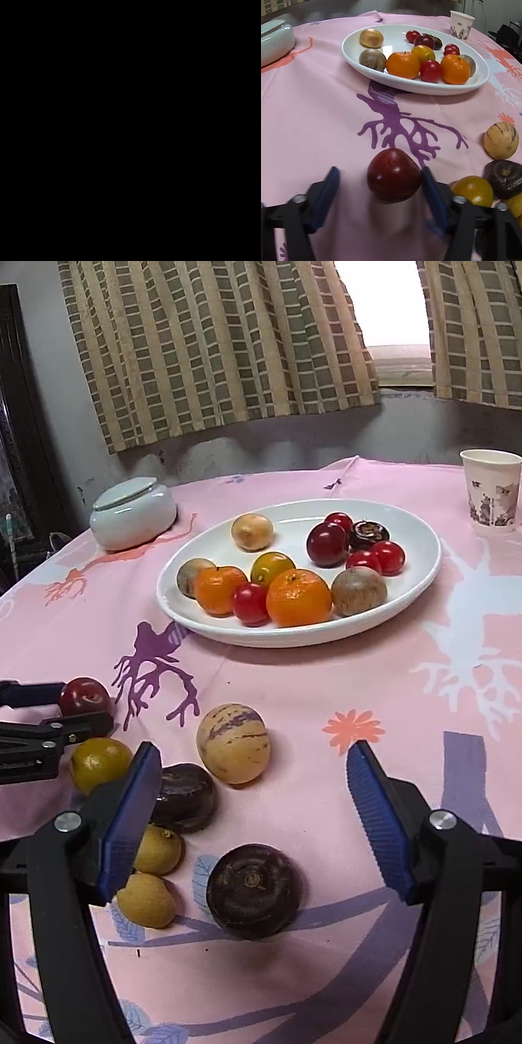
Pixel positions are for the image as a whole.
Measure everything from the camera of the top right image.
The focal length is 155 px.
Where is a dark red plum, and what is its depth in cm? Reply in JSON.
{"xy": [393, 176], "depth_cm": 9.6}
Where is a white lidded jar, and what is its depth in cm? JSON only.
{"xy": [268, 43], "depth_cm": 22.4}
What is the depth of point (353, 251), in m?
0.089
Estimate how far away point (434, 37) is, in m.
0.275
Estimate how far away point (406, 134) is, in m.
0.141
